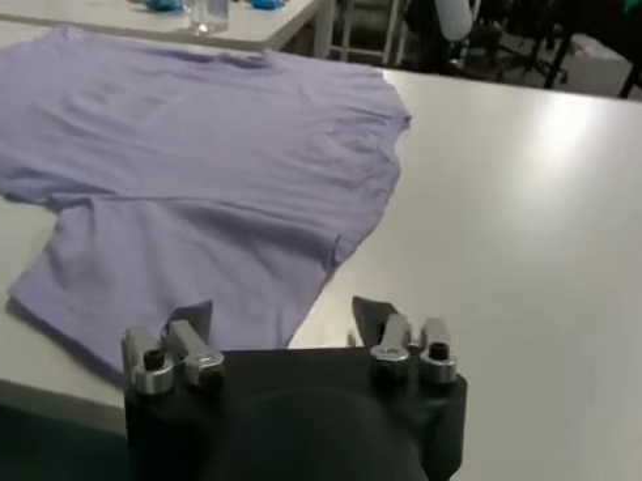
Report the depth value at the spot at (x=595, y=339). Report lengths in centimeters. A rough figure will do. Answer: About 25 centimeters from the camera.
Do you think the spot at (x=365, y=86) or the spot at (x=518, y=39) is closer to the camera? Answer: The spot at (x=365, y=86), by the look of it.
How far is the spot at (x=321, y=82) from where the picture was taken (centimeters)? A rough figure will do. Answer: Somewhere near 58 centimeters.
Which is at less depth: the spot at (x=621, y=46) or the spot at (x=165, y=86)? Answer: Pretty sure it's the spot at (x=165, y=86).
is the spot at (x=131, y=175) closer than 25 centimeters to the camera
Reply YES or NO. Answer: NO
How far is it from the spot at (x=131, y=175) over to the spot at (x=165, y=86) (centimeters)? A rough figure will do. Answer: Roughly 22 centimeters in a straight line.
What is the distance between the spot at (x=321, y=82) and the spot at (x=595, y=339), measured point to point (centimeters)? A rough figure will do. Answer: It comes to 44 centimeters.
